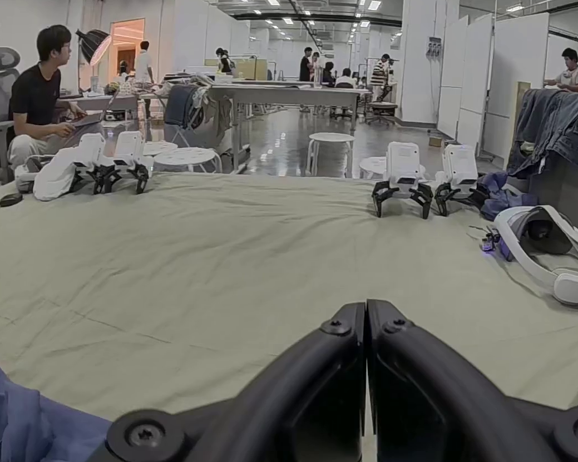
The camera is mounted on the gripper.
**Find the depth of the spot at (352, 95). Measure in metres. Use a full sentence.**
From the lens, the spot at (352, 95) is about 2.163 m away.

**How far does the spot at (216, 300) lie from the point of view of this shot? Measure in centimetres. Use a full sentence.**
The distance from the camera to the spot at (216, 300) is 50.1 cm.

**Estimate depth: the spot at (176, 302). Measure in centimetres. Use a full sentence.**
The distance between the lens and the spot at (176, 302) is 49.1 cm.

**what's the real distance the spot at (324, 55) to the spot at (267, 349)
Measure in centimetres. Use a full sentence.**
Taking depth into account, the spot at (324, 55) and the spot at (267, 349) are 730.5 cm apart.

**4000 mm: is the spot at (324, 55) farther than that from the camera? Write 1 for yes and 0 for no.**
1

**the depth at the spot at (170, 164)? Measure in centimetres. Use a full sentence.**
The depth of the spot at (170, 164) is 136.7 cm.

